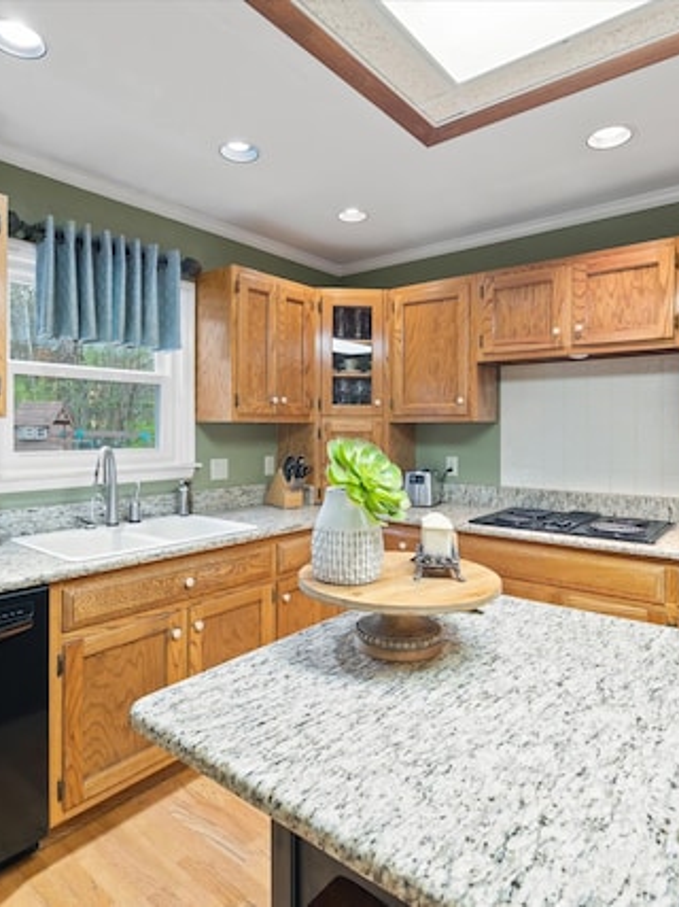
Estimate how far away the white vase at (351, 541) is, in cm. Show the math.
Edges: (338, 487), (338, 586)
Physical size ≈ 18.3 cm
Size in pixels = 586 − 487 = 99 px
Focal length ≈ 590 px
Depth = focal length × physical size ÷ size in pixels = 590 × 18.3 ÷ 99 = 109.1 cm
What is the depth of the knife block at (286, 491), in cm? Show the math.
Edges: (279, 468), (279, 508)
Physical size ≈ 22.6 cm
Size in pixels = 508 − 468 = 40 px
Depth = focal length × physical size ÷ size in pixels = 590 × 22.6 ÷ 40 = 333.4 cm
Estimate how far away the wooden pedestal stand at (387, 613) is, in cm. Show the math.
Edges: (298, 586), (502, 586)
Physical size ≈ 37.6 cm
Size in pixels = 502 − 298 = 204 px
Depth = focal length × physical size ÷ size in pixels = 590 × 37.6 ÷ 204 = 108.7 cm
